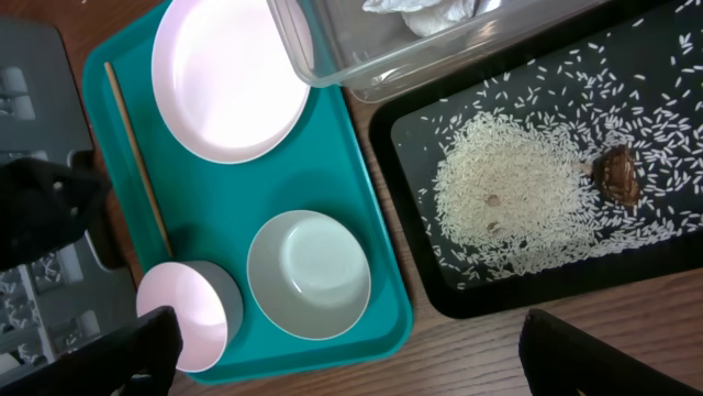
gripper has to go right for the black tray @ column 667, row 257? Yes
Is the teal tray @ column 218, row 199 on the left or right of the gripper as seen in the photo? Left
Before approaching the white plate @ column 231, row 91, how far must I move horizontally and vertically to be lined up, in centimetres? A rough figure will do. Spell it out. Twelve centimetres to the left, two centimetres up
I'd like the distance from the camera to the teal tray @ column 218, row 199. Give it in centimetres. A rough figure will do. Spell it out. Thirty-nine centimetres
Measured only along the gripper's pointing direction, how far away from the fingertips is the black tray @ column 667, row 257, in centimetres? A rough figure will do. Spell it out. Fifteen centimetres
